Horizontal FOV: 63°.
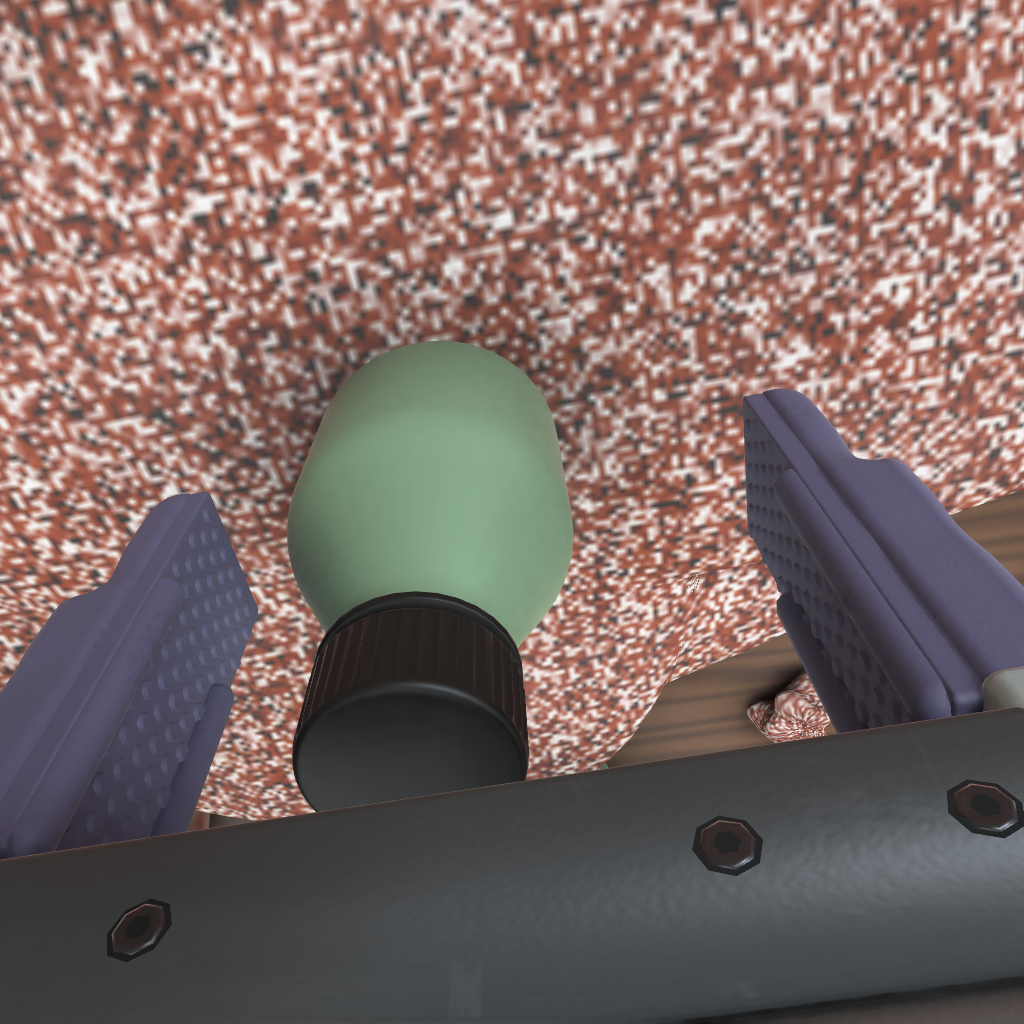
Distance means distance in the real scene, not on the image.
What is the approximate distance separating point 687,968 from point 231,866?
0.115 feet

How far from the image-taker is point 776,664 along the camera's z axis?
269 millimetres

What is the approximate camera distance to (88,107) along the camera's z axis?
0.144 metres

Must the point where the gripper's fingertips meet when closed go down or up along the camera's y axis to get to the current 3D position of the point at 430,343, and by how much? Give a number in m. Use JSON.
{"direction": "up", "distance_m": 0.034}

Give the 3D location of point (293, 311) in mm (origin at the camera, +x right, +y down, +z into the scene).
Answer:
(-42, -39, 161)

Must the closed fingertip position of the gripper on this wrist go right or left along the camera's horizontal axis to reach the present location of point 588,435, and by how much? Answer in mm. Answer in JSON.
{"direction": "right", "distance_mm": 22}

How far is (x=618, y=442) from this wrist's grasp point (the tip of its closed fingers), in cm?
4.4

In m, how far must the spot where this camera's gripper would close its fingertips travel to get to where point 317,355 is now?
0.048

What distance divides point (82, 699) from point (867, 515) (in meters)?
0.101

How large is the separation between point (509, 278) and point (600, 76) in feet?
0.128

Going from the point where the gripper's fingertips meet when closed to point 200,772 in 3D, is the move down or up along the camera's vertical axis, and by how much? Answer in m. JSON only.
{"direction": "down", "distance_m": 0.039}

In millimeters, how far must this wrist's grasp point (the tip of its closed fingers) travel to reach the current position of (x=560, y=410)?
37

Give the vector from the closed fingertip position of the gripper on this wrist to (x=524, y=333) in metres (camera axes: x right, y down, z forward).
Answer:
(0.007, -0.036, 0.017)

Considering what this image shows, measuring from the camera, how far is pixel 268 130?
148mm

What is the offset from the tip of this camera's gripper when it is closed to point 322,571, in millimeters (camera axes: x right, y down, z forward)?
(-25, 10, -23)

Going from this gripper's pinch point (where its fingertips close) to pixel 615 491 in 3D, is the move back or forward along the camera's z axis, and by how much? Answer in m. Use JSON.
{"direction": "forward", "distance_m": 0.038}

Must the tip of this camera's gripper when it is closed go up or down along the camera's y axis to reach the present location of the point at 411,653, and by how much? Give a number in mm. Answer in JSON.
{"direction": "down", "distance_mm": 18}

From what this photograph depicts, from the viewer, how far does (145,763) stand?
0.112 meters

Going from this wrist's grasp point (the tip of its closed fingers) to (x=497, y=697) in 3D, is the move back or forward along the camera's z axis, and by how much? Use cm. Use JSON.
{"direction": "back", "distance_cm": 5.1}

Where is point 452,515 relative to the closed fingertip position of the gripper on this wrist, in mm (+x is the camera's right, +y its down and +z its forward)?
(-4, 1, -27)
